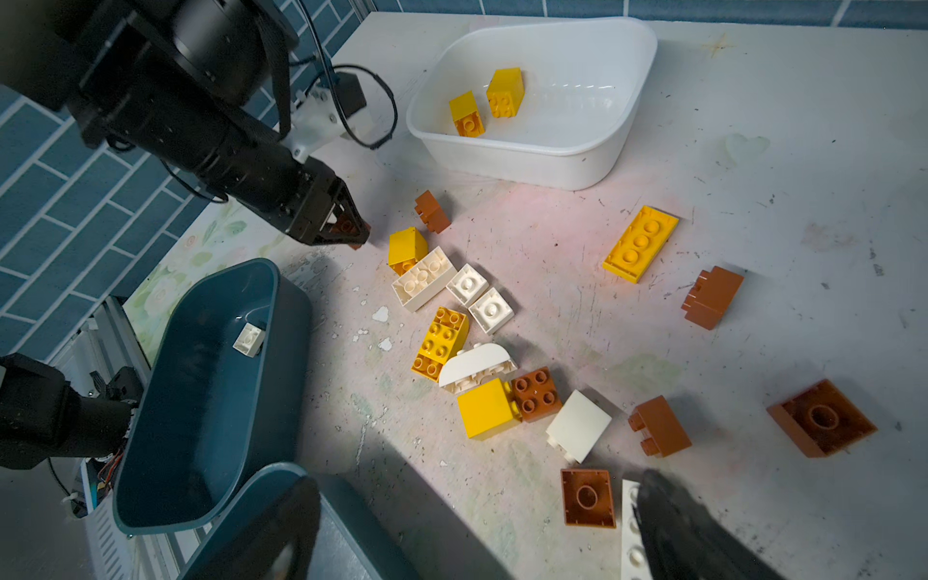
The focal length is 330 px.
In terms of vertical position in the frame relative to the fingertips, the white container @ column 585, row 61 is further up.
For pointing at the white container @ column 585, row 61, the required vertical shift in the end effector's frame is up.
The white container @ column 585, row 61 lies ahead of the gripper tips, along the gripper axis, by 14.8 in.
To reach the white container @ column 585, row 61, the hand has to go right.
